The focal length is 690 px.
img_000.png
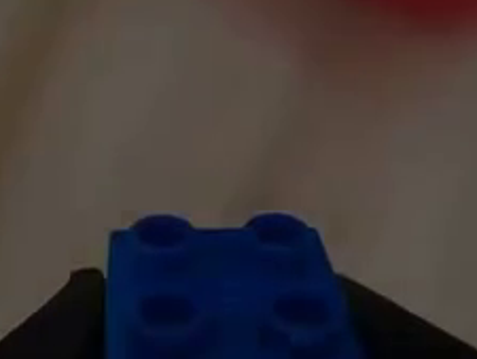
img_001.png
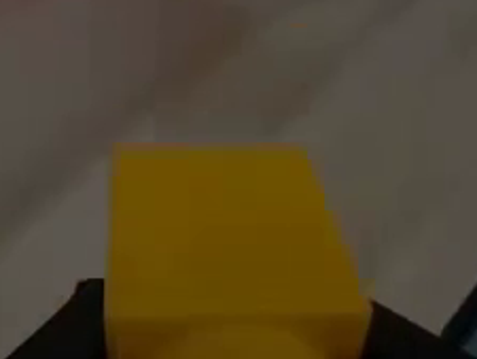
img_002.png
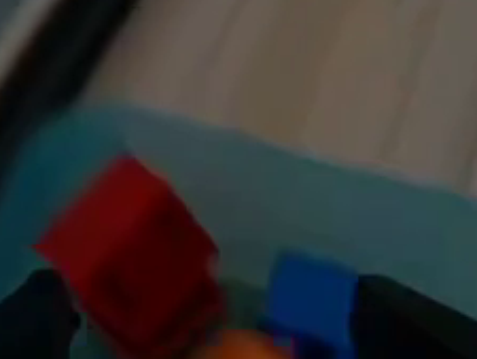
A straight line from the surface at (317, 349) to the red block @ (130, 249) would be 5 centimeters long.
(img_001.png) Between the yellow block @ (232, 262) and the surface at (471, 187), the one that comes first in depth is the yellow block @ (232, 262).
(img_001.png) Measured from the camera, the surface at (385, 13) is 38 centimeters away.
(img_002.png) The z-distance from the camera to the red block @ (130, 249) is 15 centimeters.
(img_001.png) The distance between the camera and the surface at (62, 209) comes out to 27 centimeters.
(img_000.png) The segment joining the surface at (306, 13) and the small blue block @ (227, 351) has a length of 15 centimeters.
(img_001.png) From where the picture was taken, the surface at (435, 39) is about 40 centimeters away.
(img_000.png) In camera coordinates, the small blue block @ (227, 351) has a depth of 8 centimeters.
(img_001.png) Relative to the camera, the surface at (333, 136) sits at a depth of 35 centimeters.
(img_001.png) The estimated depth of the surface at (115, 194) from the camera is 10 centimeters.
